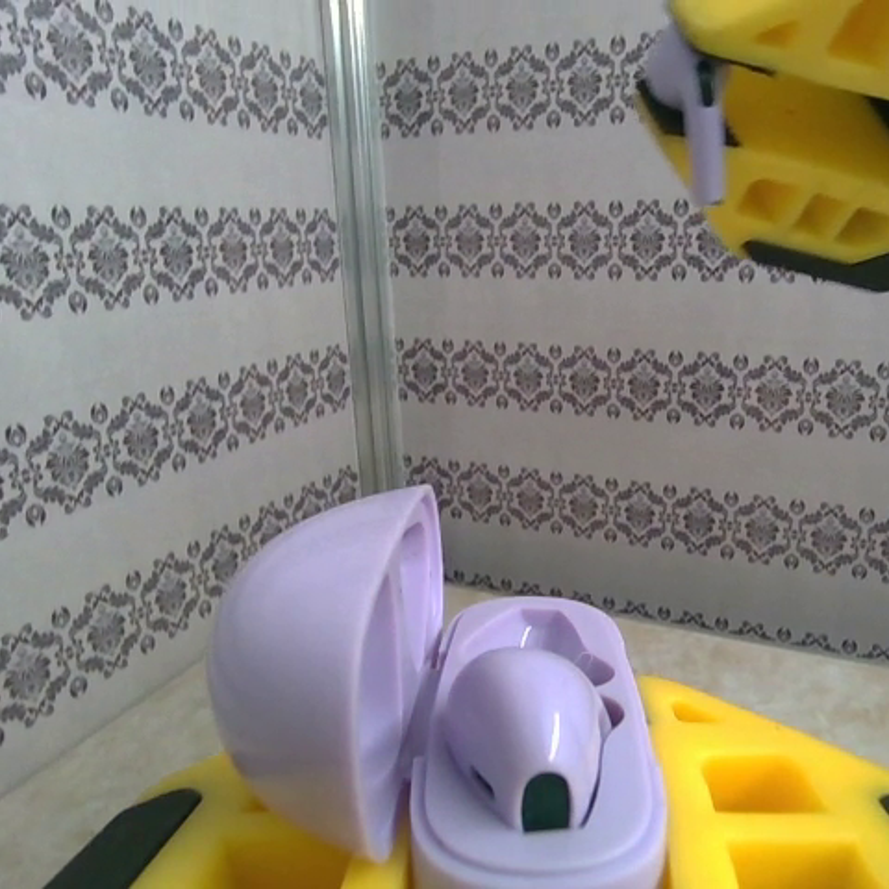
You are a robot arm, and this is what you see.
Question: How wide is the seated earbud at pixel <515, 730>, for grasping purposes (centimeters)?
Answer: About 1.4 cm

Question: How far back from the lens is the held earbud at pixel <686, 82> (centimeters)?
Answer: About 12.5 cm

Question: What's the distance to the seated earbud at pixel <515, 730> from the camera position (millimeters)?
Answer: About 57 mm

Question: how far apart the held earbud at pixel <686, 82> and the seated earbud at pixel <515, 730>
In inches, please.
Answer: About 4.4 in

